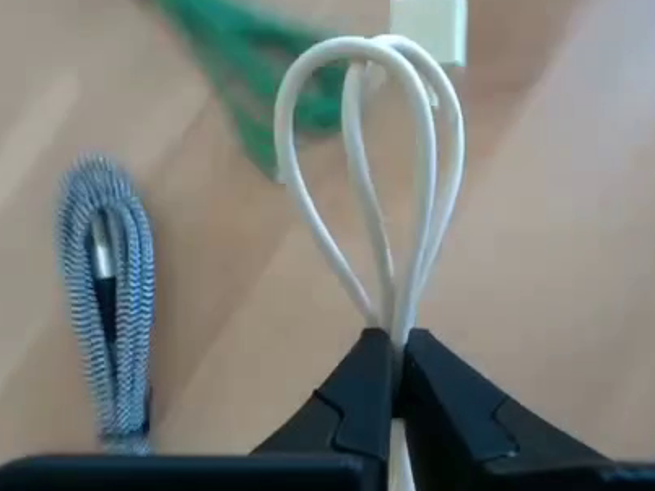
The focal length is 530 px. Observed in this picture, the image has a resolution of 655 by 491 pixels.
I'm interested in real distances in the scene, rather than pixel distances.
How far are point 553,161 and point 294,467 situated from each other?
200 millimetres

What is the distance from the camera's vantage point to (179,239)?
0.186 m

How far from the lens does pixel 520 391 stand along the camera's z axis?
0.199 meters

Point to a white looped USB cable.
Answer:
[371, 174]

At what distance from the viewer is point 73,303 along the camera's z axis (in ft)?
0.574

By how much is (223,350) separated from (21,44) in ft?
0.411

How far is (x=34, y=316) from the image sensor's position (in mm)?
179

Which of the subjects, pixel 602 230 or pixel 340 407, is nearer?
pixel 340 407

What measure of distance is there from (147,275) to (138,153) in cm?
4.4

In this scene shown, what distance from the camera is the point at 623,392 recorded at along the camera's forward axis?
204 mm

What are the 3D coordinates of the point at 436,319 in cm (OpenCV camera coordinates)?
(4.1, 2.8, 19.6)

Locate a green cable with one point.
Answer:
(225,52)

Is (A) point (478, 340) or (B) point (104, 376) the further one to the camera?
(A) point (478, 340)

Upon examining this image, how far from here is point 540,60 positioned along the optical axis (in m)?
0.208

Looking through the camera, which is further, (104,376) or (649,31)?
(649,31)

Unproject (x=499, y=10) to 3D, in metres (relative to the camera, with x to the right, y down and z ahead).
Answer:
(0.068, -0.092, 0.207)

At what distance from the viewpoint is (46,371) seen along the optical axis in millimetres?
178

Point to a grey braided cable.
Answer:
(111, 295)

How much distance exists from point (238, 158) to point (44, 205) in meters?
0.067

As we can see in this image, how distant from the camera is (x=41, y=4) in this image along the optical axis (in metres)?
0.185
